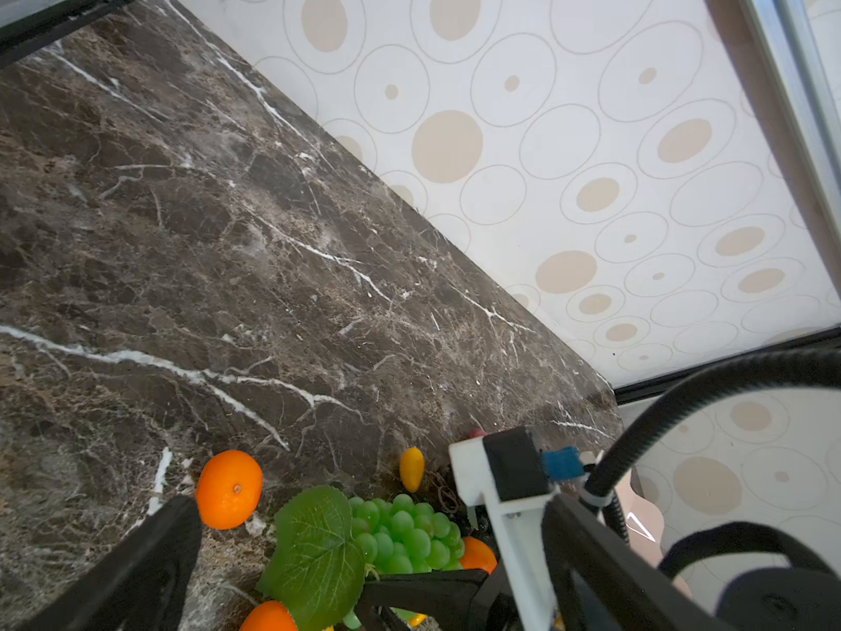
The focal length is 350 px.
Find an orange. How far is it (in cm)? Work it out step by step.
Position in the image: (228, 494)
Opposite edges: (199, 482), (259, 498)
Apparent size = √((259 − 199)² + (498 − 482)²) = 62 px
True size ≈ 4.0 cm
Depth = focal length × true size ÷ apparent size = 350 × 4.0 ÷ 62 = 22.6 cm
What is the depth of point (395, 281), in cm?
48.1
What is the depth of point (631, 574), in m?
0.066
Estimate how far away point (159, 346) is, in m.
0.263
